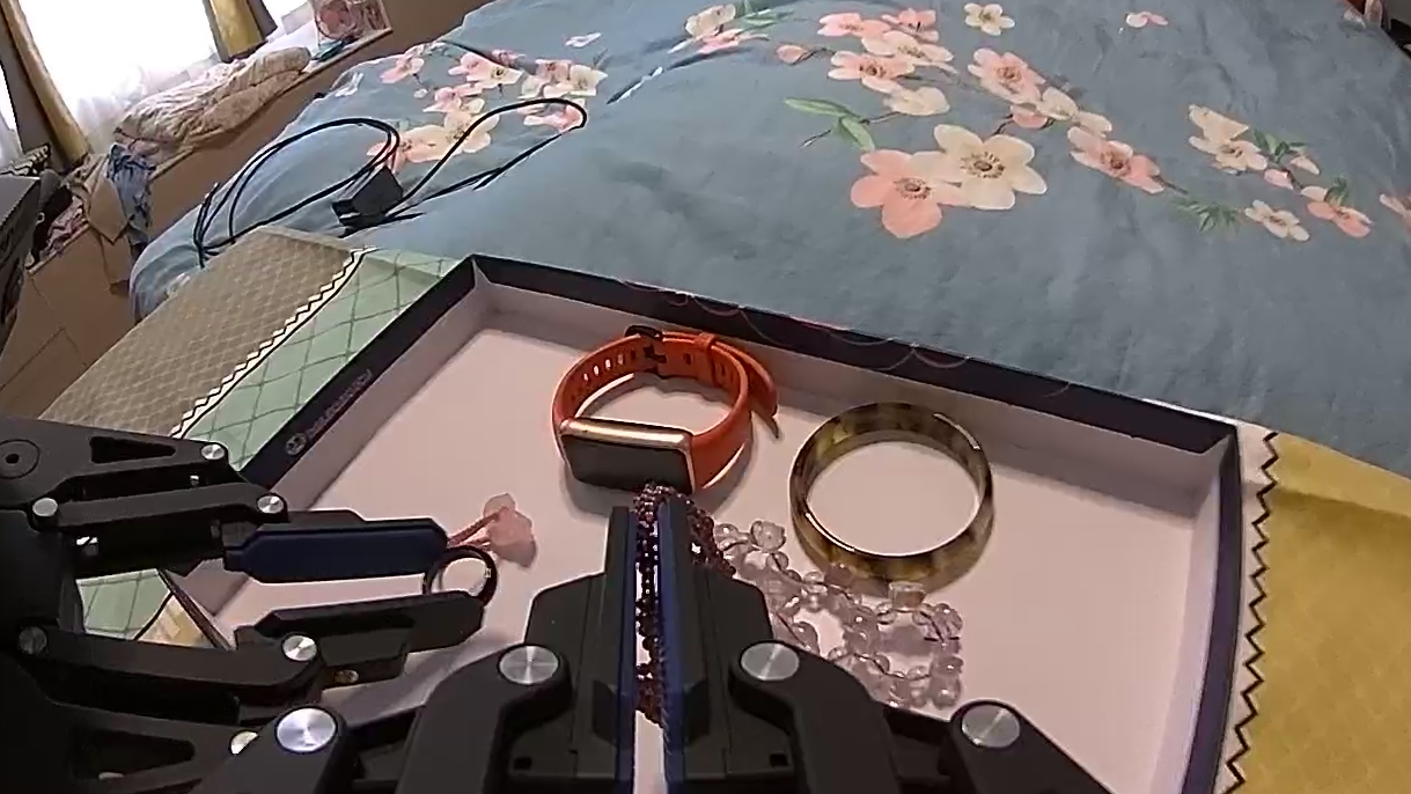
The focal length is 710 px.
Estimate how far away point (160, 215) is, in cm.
171.3
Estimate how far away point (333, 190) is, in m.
0.715
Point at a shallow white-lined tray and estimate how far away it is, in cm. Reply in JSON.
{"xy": [1088, 609], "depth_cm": 15.7}
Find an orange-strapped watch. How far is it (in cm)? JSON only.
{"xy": [607, 451], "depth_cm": 21.4}
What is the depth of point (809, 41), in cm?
59.5
